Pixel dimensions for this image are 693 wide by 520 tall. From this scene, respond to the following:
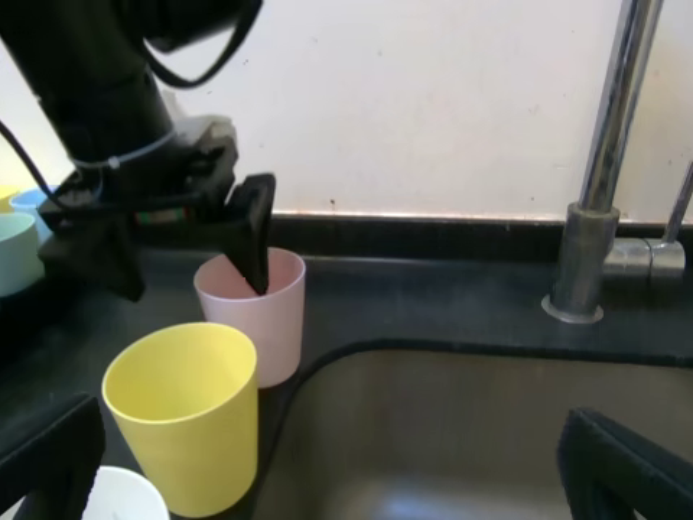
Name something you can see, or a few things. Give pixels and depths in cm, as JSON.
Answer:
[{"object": "pink cup", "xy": [266, 312], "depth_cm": 30.3}]

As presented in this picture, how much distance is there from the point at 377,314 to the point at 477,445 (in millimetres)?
149

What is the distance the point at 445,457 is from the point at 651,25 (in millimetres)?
334

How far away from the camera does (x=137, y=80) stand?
8.77 inches

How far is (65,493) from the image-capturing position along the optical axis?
0.276 feet

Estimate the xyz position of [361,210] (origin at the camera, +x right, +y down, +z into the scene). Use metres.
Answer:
(0.016, -0.053, 0.508)

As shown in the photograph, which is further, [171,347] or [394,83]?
[394,83]

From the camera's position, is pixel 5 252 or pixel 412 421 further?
pixel 5 252

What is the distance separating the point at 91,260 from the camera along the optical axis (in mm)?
265

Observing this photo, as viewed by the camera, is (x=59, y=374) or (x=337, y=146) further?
(x=337, y=146)

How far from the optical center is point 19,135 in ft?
1.70

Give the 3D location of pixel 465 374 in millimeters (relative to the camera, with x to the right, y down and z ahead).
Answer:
(88, 85, 352)

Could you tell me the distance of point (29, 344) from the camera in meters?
0.39

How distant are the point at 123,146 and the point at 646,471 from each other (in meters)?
0.23

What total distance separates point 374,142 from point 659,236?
0.29 metres

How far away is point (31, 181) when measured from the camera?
54.3cm

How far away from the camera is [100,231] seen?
0.25 meters

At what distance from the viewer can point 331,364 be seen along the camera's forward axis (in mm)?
364
